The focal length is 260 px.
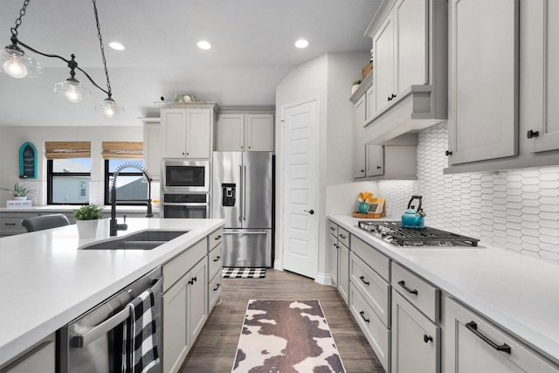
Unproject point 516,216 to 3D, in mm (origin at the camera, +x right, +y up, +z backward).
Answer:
(1216, -152, -1338)

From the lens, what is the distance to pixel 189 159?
13.8ft

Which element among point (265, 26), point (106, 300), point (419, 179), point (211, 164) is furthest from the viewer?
point (211, 164)

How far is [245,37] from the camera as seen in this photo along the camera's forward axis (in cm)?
309

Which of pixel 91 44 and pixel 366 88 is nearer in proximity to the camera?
pixel 366 88

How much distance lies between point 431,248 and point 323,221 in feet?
6.27

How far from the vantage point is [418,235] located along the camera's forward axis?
1.65 meters

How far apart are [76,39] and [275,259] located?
12.4 ft

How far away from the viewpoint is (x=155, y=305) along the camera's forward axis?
46.5 inches

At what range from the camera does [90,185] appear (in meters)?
5.14

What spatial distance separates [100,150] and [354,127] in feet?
16.0

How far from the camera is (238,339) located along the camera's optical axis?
6.81 feet

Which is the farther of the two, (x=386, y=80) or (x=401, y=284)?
(x=386, y=80)

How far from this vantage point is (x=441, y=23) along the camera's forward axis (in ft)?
4.77

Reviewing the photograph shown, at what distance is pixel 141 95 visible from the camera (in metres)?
4.48

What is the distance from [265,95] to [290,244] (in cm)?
245

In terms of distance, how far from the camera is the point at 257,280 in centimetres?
339

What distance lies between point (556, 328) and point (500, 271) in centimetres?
47

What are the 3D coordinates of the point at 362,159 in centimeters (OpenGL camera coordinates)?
(95, 31, -296)

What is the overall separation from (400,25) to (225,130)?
10.4ft

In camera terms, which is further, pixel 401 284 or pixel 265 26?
pixel 265 26

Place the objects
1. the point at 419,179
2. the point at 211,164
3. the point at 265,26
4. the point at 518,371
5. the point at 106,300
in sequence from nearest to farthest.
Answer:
1. the point at 518,371
2. the point at 106,300
3. the point at 419,179
4. the point at 265,26
5. the point at 211,164

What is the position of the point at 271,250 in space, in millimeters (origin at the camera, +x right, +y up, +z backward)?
(-127, -976, -3994)
